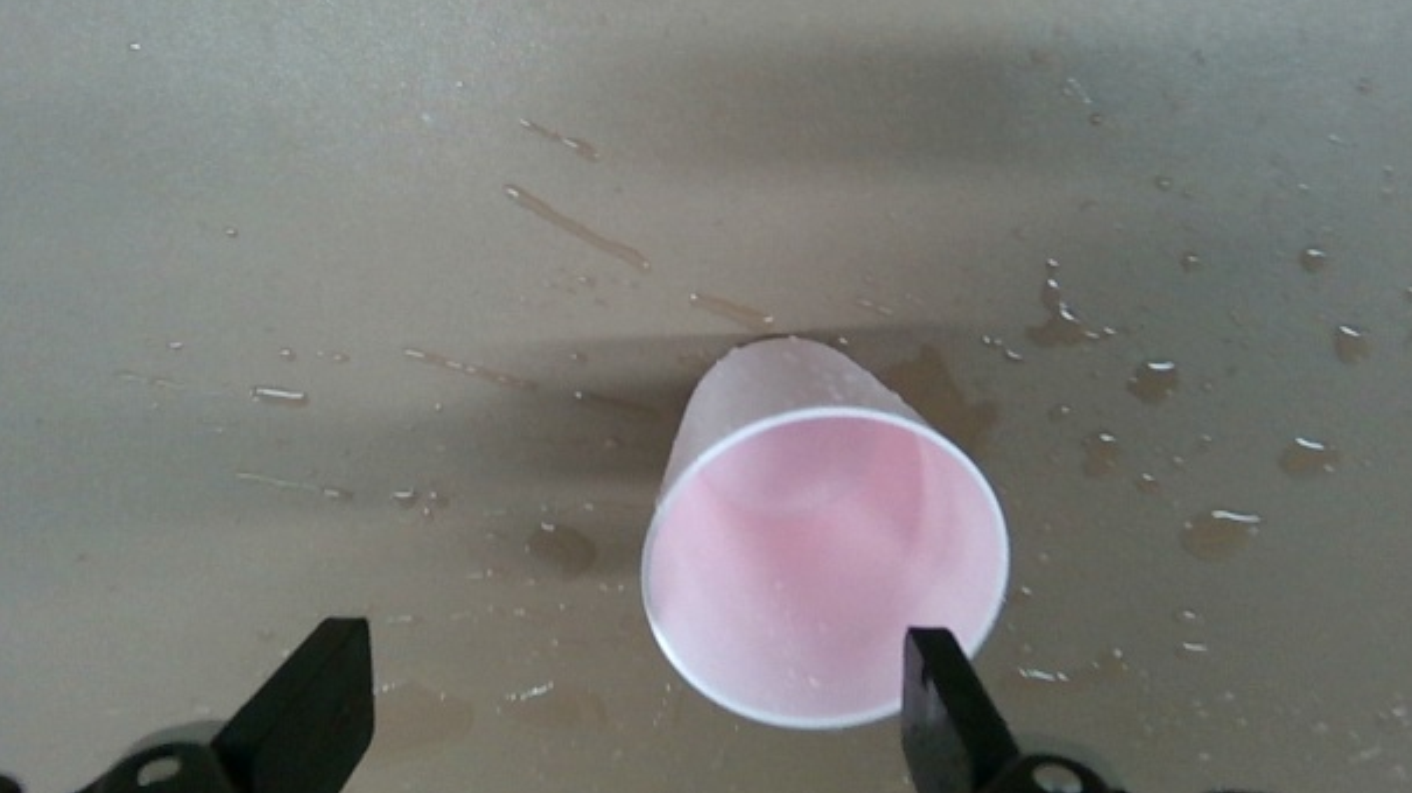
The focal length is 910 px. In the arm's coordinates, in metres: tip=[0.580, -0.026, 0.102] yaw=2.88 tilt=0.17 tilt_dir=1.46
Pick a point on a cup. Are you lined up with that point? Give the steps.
Cup: pixel (841, 462)
Spot straight below the gripper: (644, 571)
Gap right in the image ~ 0.057 m
Gap up in the image ~ -0.003 m
Image right, in the arm's axes = (cos(yaw), sin(yaw)) = (cos(2.88), sin(2.88)) = (-0.966, 0.259)
Image up, in the arm's axes = (-sin(yaw), cos(yaw)) = (-0.259, -0.966)
Move = gap right * image right + gap up * image up = 0.057 * (-0.966, 0.259) + (-0.003) * (-0.259, -0.966) = (-0.054, 0.018) m
Goal = tip + move = (0.580, -0.026) + (-0.054, 0.018) = (0.526, -0.008) m
Length of the move = sqrt((-0.054)**2 + 0.018**2) = 0.057 m
Lined up (within 0.02 m)? 0.057 >= 0.02, so no
